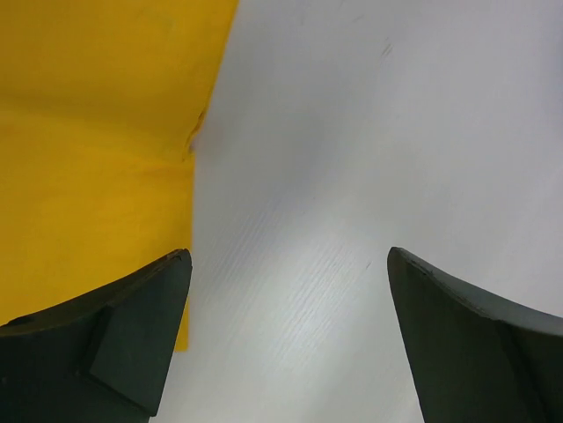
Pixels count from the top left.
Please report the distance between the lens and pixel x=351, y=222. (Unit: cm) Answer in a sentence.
It's about 32.4 cm away.

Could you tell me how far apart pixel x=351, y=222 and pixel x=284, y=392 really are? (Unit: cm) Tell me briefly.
roughly 18.1 cm

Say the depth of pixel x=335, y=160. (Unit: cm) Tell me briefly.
Maybe 31.2 cm.

